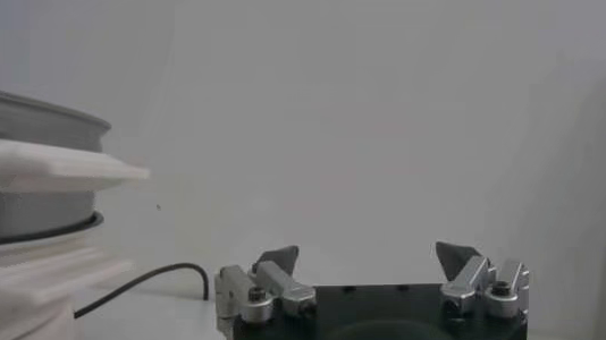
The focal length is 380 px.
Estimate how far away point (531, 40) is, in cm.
59.0
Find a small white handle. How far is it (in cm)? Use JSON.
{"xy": [34, 167], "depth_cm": 16.7}
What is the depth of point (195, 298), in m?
0.547
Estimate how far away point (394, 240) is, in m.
0.565
